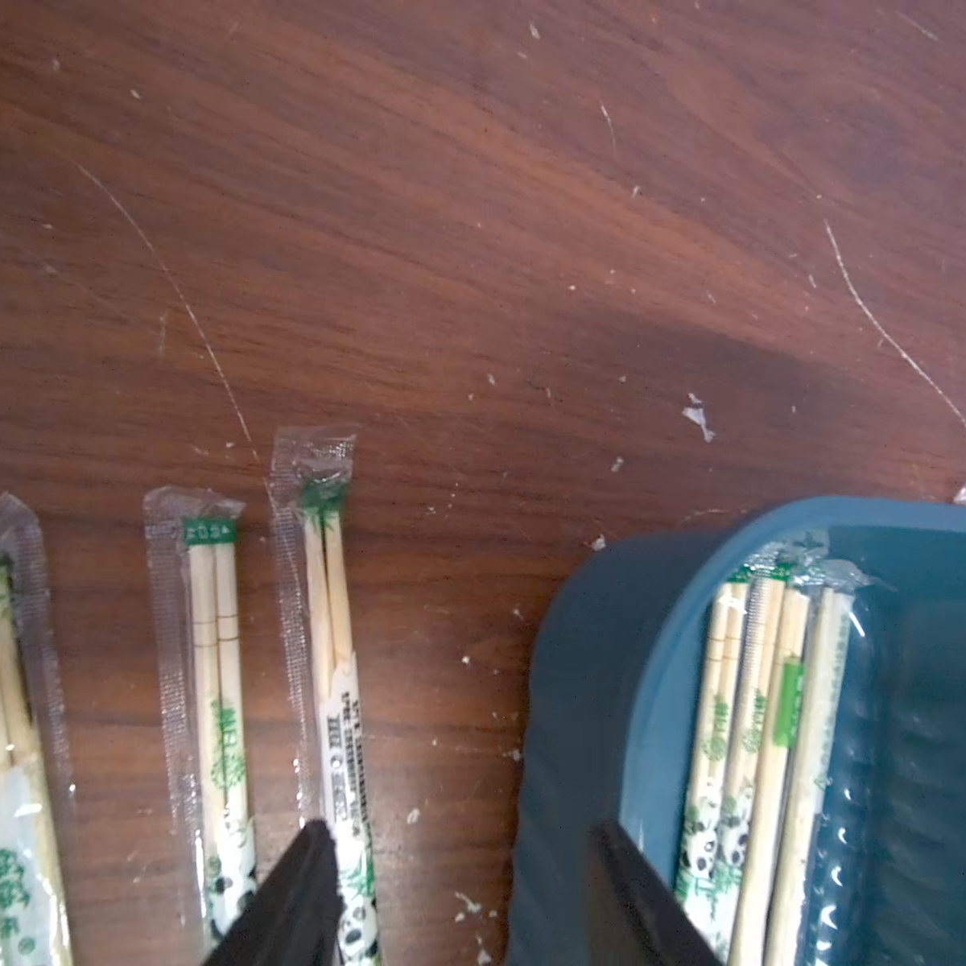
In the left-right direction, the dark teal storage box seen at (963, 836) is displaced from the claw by 165mm right.
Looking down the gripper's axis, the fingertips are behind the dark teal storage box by 51mm.
